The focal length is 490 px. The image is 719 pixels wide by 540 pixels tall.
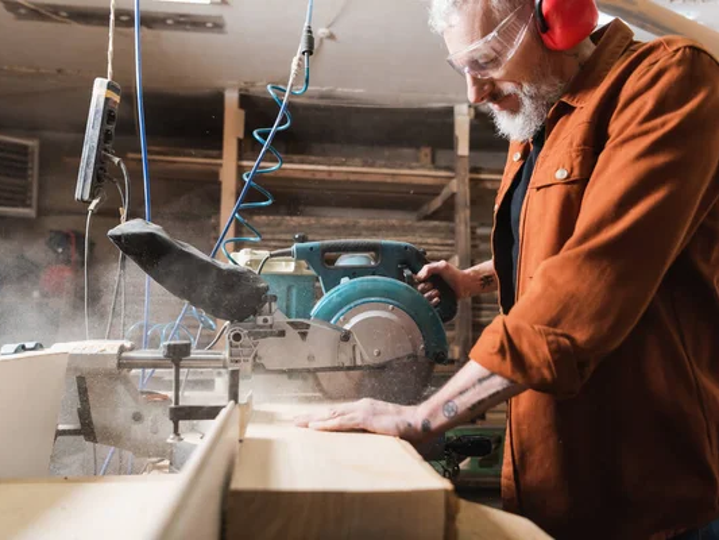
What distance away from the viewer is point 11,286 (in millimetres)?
2707

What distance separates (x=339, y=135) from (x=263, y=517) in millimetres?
2916

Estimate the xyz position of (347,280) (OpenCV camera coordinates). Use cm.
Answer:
(-3, 3, 134)

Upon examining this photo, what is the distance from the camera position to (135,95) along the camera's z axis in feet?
8.43

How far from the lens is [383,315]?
1.24 meters

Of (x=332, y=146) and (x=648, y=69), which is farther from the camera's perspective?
(x=332, y=146)

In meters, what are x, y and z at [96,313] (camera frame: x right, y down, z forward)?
(-1.31, 0.22, 2.41)

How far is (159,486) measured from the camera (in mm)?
657

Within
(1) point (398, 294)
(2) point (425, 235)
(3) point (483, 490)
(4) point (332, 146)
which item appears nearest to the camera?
(1) point (398, 294)

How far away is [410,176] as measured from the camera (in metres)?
2.47

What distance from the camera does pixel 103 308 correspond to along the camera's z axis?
94.2 inches

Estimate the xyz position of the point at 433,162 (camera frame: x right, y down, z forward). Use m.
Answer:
(0.50, -0.72, 3.33)

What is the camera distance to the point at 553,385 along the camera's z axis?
61 cm

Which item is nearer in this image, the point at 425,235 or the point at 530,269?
the point at 530,269

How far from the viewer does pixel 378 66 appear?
2339 millimetres

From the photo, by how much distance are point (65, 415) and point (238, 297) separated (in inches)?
18.0

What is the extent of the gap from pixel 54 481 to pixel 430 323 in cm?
89

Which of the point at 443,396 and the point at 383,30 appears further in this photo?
the point at 383,30

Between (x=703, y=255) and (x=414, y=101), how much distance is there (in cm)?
211

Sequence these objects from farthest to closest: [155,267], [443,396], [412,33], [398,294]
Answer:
[412,33], [398,294], [155,267], [443,396]

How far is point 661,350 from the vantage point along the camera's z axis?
715 mm

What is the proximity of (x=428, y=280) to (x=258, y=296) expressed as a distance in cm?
56

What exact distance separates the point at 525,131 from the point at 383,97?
1.81 m
